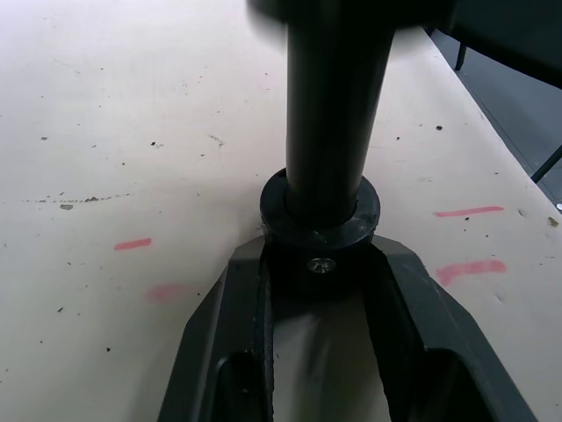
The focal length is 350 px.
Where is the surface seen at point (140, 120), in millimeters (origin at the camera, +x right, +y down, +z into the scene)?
(-54, -35, 135)

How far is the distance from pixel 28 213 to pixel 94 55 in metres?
0.088

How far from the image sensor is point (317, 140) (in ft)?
0.206

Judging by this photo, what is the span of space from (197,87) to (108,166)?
5.1 cm

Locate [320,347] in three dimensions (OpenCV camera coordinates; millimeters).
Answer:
(10, 34, 85)

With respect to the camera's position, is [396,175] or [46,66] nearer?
[396,175]

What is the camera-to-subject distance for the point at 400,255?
7.7cm

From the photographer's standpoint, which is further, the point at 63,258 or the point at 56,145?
the point at 56,145

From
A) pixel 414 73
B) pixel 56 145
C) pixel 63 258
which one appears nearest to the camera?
pixel 63 258

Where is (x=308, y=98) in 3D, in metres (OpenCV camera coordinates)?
(0.005, -0.019, 0.059)

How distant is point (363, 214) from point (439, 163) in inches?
2.29

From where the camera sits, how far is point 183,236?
104 millimetres

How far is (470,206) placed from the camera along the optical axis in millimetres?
109

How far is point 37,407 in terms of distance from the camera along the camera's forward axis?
0.077 m

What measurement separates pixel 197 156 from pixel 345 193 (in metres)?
0.069

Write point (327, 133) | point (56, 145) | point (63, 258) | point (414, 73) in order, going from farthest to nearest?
point (414, 73)
point (56, 145)
point (63, 258)
point (327, 133)

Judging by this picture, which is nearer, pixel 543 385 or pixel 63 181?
pixel 543 385

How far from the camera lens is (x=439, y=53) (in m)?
0.160

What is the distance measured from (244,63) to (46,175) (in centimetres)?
9.3

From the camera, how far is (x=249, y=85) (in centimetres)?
14.8

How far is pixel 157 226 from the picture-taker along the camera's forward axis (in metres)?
0.106

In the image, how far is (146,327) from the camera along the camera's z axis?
0.288ft
